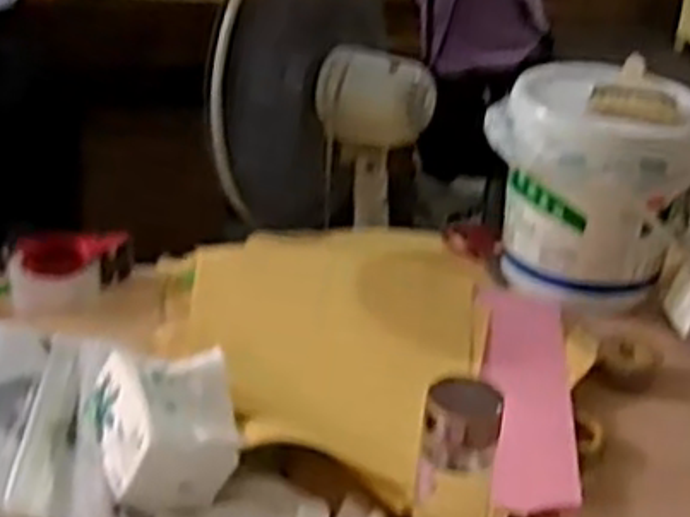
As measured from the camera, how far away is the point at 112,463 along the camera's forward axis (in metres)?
0.920

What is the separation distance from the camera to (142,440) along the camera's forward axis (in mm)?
899

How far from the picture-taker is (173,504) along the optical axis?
91.3cm

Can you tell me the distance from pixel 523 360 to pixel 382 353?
0.157m

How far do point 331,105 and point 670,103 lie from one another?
0.450 metres

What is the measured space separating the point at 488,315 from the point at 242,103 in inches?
18.31

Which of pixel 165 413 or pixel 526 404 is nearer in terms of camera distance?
pixel 165 413

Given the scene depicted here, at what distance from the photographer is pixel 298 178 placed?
148.6 cm

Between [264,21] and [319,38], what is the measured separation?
87mm

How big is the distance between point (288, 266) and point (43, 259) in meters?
0.294

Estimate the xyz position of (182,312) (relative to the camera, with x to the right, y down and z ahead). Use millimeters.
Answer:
(-188, 62, 1208)

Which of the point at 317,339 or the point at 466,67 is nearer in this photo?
the point at 317,339

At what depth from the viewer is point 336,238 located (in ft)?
4.617

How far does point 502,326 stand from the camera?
122.8cm

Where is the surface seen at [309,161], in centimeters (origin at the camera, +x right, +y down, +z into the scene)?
(-5.0, -13.6, 147.7)

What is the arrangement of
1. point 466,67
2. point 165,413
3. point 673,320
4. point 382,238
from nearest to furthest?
point 165,413
point 673,320
point 382,238
point 466,67

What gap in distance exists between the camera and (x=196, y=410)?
36.95 inches

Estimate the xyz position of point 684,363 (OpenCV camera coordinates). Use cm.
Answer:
(38.8, 12.0, 117.7)

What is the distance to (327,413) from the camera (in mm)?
1043

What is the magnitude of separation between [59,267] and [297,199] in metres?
0.374

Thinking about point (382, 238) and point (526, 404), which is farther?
point (382, 238)

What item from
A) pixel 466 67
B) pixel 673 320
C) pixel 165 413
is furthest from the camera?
pixel 466 67

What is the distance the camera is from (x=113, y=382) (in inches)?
38.15
